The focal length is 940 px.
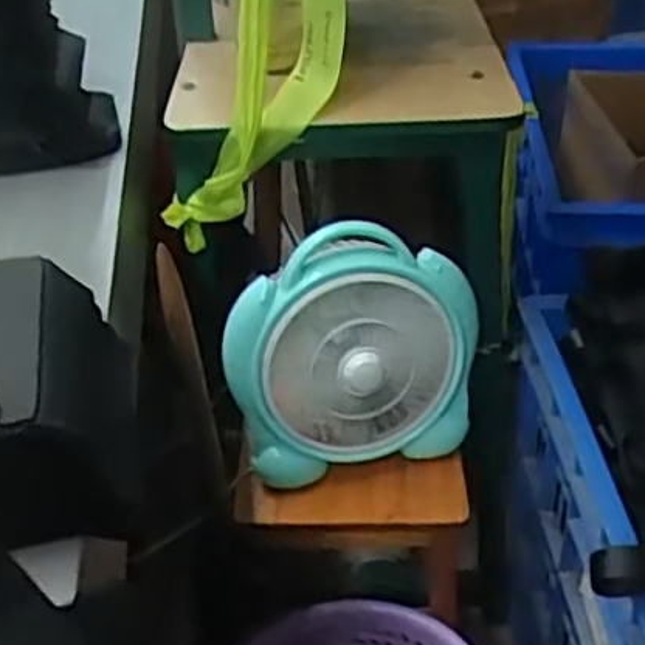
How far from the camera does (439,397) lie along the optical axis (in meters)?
0.910

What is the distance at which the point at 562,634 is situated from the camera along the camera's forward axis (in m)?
1.042

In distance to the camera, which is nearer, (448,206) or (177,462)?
(177,462)

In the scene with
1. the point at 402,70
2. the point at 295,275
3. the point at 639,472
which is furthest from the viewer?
the point at 402,70

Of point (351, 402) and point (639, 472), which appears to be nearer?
point (639, 472)

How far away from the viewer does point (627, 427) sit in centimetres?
85.8

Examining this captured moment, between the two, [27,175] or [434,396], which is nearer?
[27,175]

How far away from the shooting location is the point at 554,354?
3.110 feet

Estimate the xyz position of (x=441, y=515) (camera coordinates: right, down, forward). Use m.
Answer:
(0.111, 0.180, 0.887)

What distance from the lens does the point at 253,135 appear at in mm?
829

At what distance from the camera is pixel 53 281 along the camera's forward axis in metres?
0.574

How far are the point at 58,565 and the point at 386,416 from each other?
48.7 centimetres

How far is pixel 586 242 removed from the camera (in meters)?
1.211

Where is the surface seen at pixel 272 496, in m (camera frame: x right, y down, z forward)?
(-0.048, 0.166, 0.907)

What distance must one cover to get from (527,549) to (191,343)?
0.561m

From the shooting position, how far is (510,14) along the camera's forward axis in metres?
1.647

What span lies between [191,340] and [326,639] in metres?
0.391

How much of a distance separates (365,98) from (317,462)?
0.346m

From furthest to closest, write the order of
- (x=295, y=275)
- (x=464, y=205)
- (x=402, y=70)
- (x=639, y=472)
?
1. (x=464, y=205)
2. (x=402, y=70)
3. (x=295, y=275)
4. (x=639, y=472)

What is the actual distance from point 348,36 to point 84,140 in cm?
29.4

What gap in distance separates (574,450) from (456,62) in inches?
15.96

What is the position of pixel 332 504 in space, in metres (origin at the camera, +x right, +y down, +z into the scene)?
(0.010, 0.172, 0.902)

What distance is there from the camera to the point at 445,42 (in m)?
0.981
